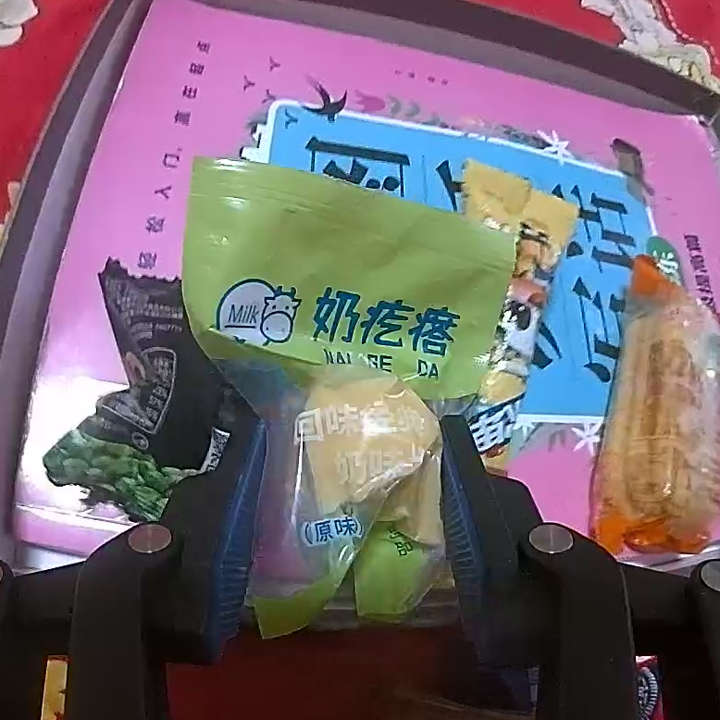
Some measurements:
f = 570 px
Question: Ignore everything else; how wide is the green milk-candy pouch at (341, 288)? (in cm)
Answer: Around 3.7 centimetres across.

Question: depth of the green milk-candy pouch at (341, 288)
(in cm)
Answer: Somewhere near 11.5 centimetres.

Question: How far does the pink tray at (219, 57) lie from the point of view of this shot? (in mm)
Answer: The depth is 208 millimetres.

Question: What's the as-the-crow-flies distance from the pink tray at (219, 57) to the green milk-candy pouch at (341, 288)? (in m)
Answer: Approximately 0.138 metres.

